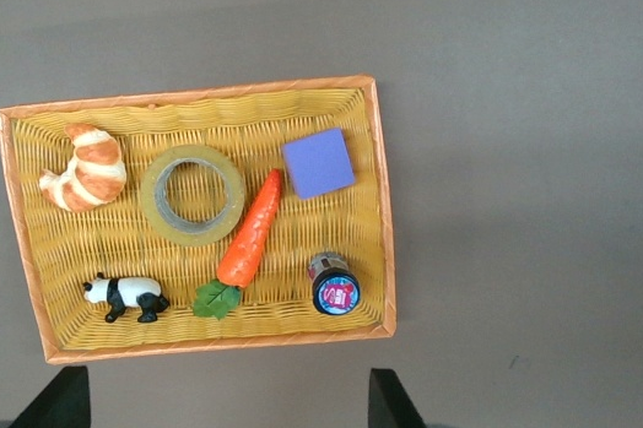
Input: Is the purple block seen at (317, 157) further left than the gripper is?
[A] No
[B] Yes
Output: A
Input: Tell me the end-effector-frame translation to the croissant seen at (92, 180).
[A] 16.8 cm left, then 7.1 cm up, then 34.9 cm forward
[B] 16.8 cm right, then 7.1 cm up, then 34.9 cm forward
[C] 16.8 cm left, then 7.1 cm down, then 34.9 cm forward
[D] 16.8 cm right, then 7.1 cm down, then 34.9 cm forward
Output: A
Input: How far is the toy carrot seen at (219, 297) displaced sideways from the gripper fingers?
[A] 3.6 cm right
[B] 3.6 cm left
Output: B
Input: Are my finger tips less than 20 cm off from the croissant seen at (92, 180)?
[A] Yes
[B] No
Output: B
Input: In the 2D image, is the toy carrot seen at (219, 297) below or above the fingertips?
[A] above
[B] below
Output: A
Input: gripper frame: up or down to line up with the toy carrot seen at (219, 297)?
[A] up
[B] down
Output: B
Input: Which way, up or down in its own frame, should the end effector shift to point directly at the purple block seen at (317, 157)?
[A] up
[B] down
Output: A
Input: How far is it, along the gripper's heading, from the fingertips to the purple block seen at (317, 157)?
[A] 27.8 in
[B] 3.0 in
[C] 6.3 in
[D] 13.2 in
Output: D
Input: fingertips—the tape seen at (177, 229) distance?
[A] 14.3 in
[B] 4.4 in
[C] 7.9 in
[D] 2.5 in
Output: A
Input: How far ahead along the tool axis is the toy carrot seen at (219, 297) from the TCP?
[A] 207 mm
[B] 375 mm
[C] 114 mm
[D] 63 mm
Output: B
